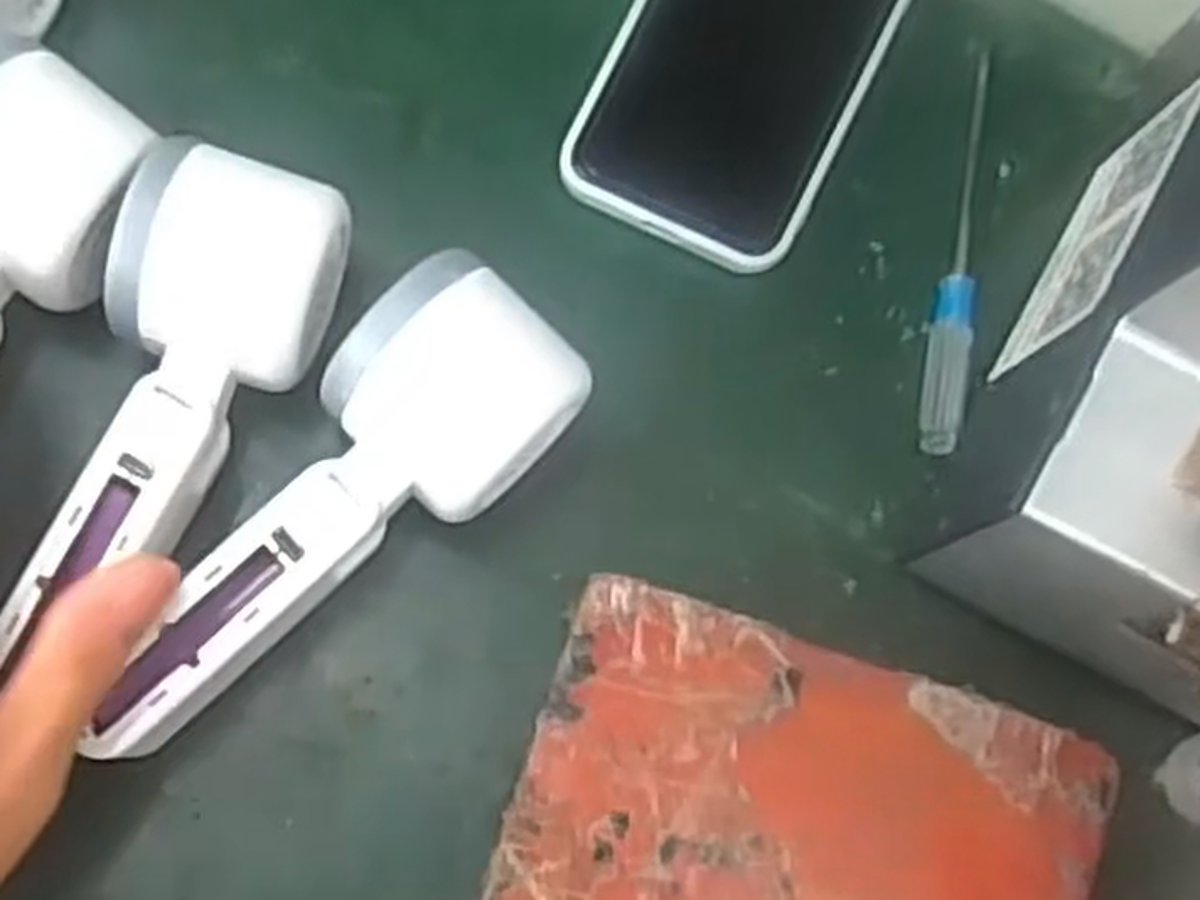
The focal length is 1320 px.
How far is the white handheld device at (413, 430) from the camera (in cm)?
36.1
